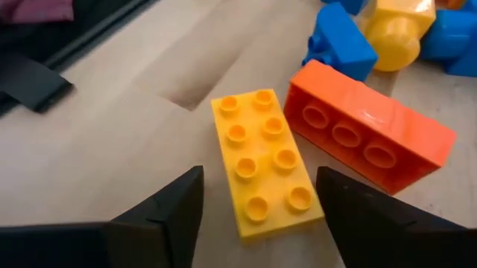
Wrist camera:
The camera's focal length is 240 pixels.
the orange brick @ x=369, y=134 left or right of hand = right
Cam view up-or-down from the gripper axis for the orange brick @ x=369, y=134 = up
TCP delta to the yellow brick @ x=266, y=163 (millimeters; positive means left and up and forward) = 0, 10, -6
the orange brick @ x=369, y=134 depth from viewpoint (millimeters) = 97
